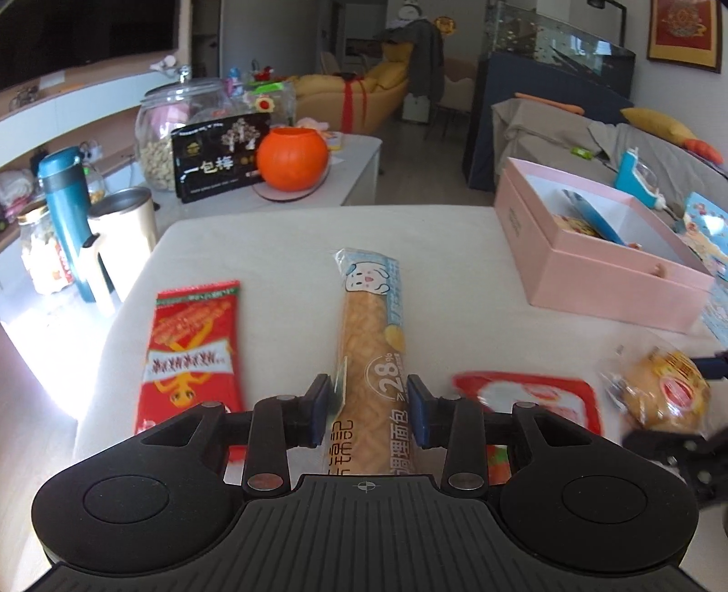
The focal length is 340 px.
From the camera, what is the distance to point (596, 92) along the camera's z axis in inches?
53.85

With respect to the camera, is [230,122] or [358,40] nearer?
[230,122]

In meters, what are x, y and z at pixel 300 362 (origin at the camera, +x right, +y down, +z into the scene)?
(-0.037, 0.035, 0.190)

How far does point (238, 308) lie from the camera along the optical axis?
0.728 ft

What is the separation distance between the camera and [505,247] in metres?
0.317

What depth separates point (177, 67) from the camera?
5.313 feet

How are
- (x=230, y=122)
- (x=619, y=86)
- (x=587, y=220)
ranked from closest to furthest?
(x=587, y=220) < (x=230, y=122) < (x=619, y=86)

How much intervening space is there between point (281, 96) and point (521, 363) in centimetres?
74.4

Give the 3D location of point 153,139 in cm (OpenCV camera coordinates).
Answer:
(-48.3, -36.8, 60.2)

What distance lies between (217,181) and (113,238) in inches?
15.94

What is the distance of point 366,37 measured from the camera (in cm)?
458.8

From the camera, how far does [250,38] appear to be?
2.646 metres

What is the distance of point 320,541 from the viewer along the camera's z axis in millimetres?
45

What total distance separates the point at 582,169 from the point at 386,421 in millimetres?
1422

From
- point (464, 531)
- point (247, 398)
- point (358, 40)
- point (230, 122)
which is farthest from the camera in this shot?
point (358, 40)

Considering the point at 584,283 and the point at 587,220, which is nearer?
the point at 584,283

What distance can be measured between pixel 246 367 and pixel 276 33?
14.639 feet

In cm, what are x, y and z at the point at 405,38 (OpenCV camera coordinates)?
(22.3, -146.6, 148.2)

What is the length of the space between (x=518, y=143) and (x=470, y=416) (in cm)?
174.0

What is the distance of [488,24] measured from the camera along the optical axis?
1.482 metres

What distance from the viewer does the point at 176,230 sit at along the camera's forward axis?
306mm

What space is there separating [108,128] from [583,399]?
94.18 inches

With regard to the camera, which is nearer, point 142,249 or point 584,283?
point 584,283
